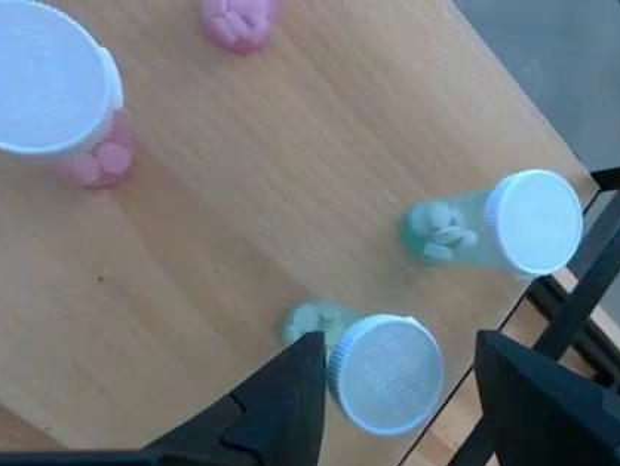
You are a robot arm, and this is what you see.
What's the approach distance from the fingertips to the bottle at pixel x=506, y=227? 0.017 metres.
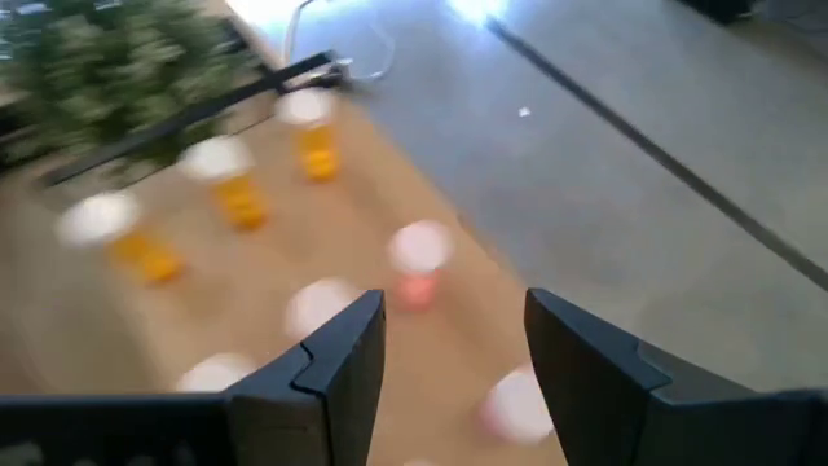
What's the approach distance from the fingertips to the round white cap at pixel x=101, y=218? 0.091 metres.
